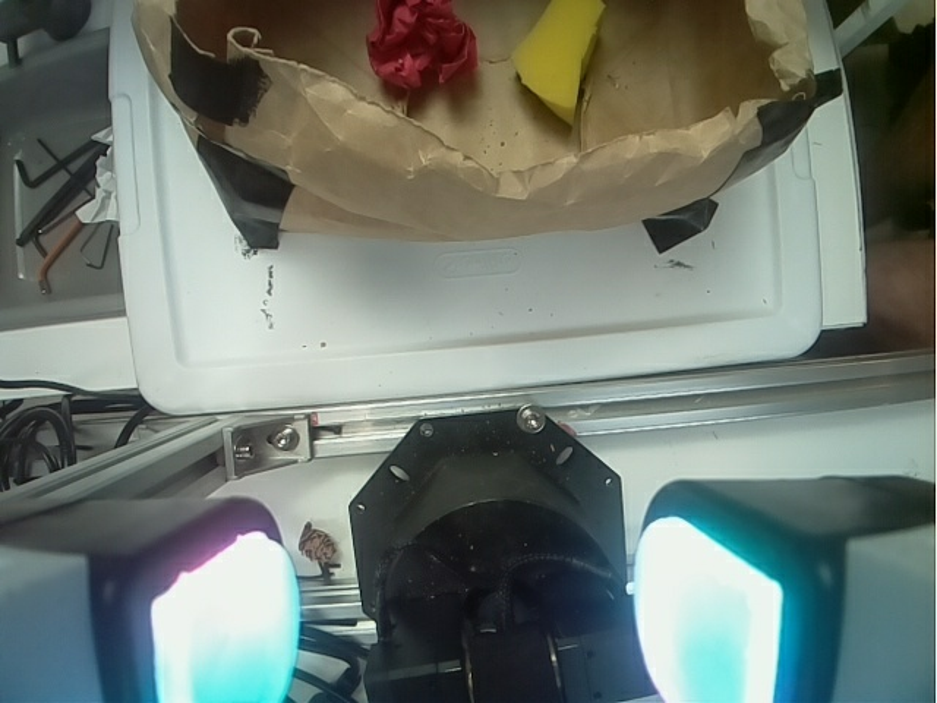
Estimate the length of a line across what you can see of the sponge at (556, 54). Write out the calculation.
Actual size ≈ 3.7 cm
Edges: (520, 45), (588, 63)
Size in pixels = √((588 - 520)² + (63 - 45)²) = 70 px
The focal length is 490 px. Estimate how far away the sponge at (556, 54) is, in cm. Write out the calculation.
Depth = focal length × actual size / size in pixels = 490 × 3.7 / 70 = 25.9 cm
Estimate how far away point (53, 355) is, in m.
0.293
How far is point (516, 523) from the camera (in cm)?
20.8
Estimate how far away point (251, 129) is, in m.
0.166
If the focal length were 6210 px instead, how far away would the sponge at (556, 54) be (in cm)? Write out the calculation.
Depth = focal length × actual size / size in pixels = 6210 × 3.7 / 70 = 328.2 cm
